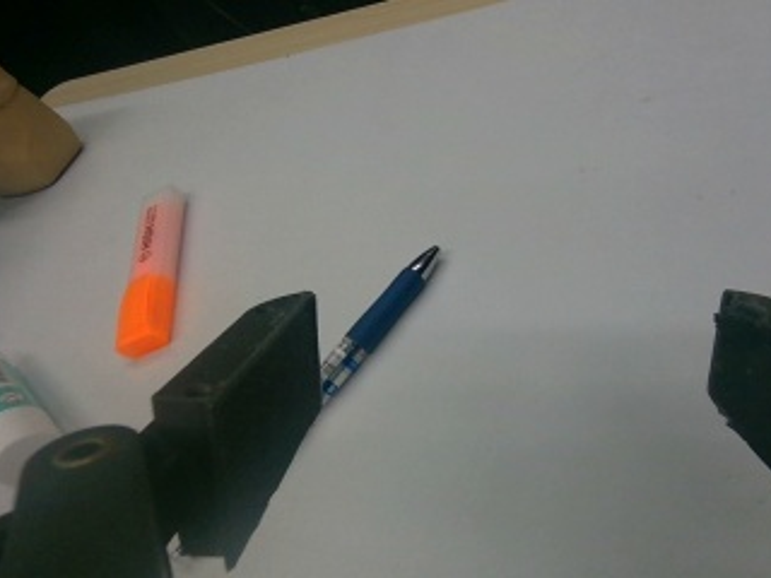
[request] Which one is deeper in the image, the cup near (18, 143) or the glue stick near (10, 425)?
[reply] The cup.
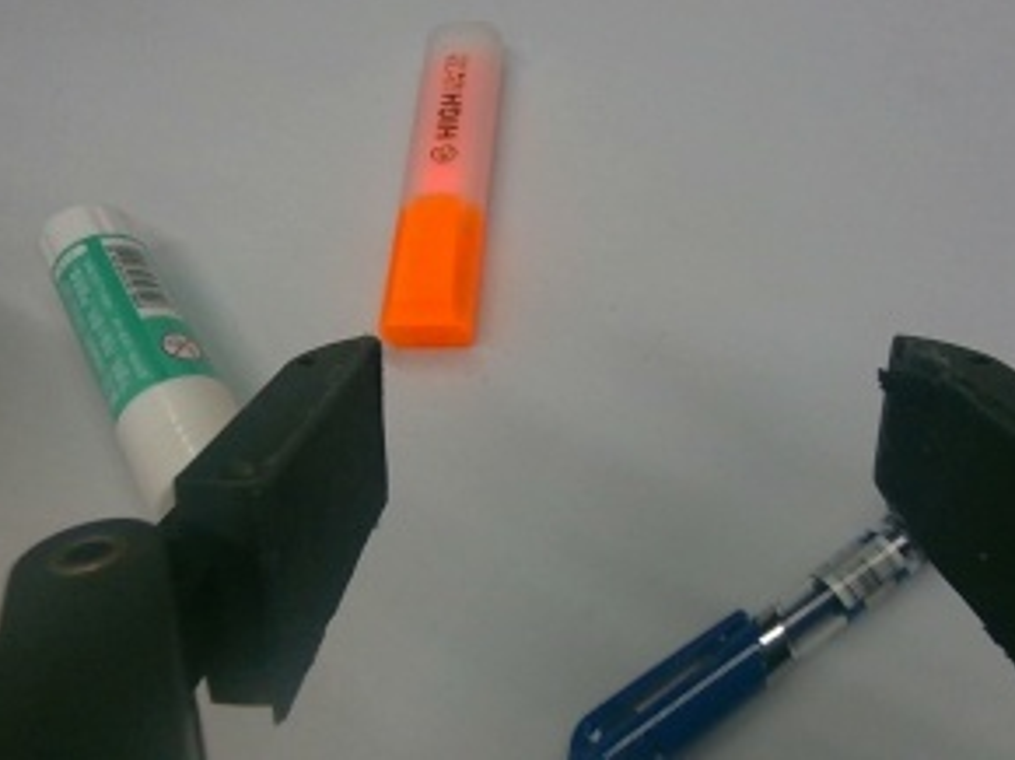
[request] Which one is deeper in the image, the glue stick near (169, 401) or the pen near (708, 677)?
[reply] The glue stick.
